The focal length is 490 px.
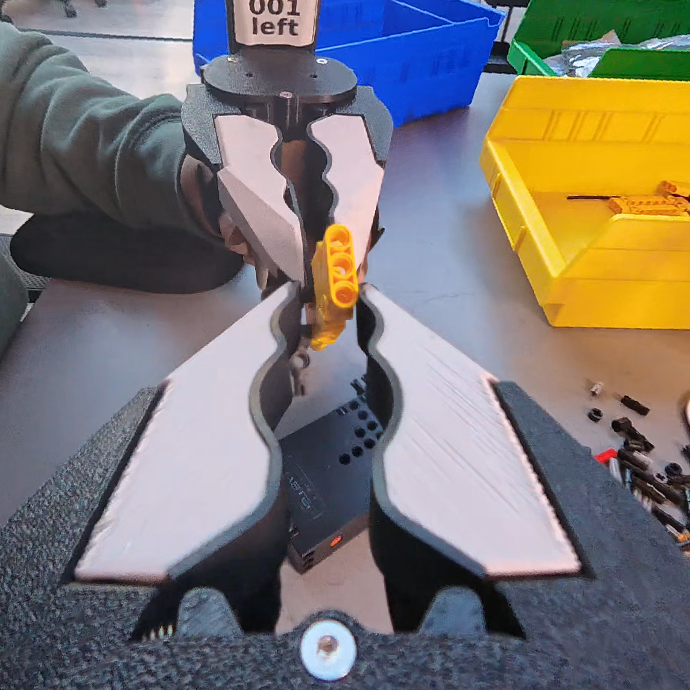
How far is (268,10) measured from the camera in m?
0.224

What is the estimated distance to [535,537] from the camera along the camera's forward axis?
6.9cm

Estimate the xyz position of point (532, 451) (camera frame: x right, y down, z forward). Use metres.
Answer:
(0.031, 0.018, 0.082)

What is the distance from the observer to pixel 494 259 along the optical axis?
1.338 ft

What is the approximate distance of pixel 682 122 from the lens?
1.444 feet

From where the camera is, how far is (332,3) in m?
0.622

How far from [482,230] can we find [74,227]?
339 mm

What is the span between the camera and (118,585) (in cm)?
6.2

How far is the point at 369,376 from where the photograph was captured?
0.363ft

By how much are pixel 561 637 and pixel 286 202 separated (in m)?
0.156

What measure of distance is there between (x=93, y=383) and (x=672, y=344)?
1.293 feet

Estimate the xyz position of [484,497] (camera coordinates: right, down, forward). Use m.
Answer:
(0.021, 0.023, 0.074)

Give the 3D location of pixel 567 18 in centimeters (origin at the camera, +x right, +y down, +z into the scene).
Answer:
(28.8, -42.5, 63.5)

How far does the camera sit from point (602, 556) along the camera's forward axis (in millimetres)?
67

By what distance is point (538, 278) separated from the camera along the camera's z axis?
0.335m
